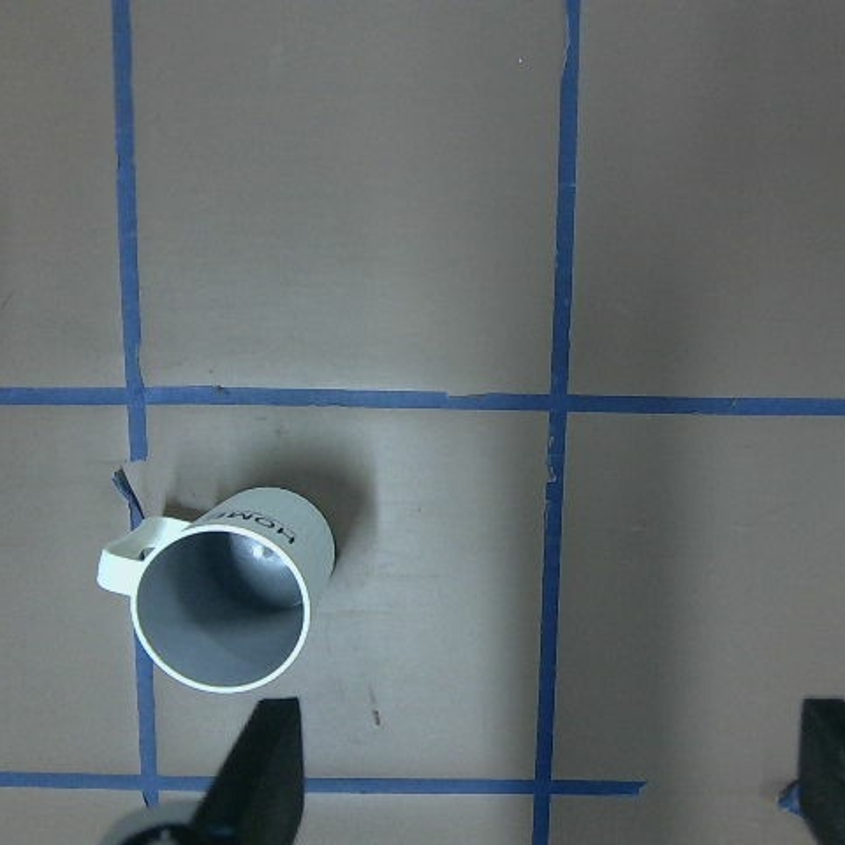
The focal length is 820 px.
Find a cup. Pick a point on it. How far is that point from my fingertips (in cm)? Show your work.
Where the fingertips would meet: pixel (545, 718), depth: about 16.0 cm
Cup: pixel (224, 588), depth: about 47.5 cm
Forward = object depth - fingertip depth = 47.5 - 16.0 = 31.5 cm
Right of the fingertips: about -16.2 cm
Down from the fingertips: about 3.7 cm
Straight-line distance = sqrt(forward^2 + right^2 + down^2) = sqrt(31.5^2 + (-16.2)^2 + 3.7^2) = 35.6 cm
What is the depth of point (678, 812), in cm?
50.7
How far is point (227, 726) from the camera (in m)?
0.494
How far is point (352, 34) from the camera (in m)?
0.439
